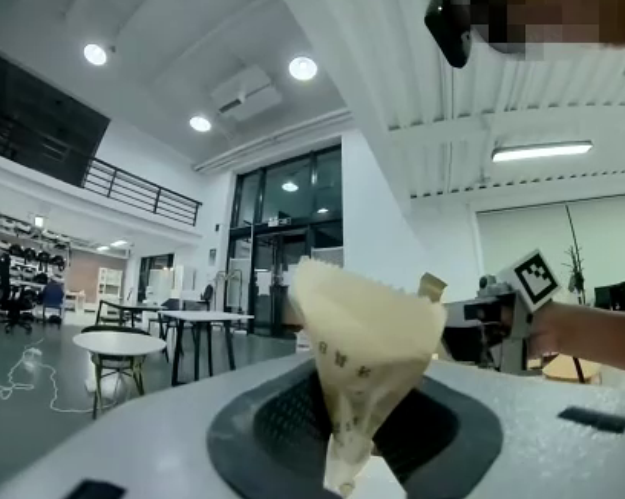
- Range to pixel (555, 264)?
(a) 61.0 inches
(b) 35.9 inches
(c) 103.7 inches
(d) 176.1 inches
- c
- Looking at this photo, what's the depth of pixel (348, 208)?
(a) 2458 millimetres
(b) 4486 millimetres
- b
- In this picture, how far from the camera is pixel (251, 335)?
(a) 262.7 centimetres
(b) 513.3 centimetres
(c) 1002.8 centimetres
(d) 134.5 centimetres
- b
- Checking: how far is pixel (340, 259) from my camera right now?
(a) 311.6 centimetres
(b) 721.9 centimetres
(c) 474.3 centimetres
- c
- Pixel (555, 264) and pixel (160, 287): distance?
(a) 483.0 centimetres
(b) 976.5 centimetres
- b
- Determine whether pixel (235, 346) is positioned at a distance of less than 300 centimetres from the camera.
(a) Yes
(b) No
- b
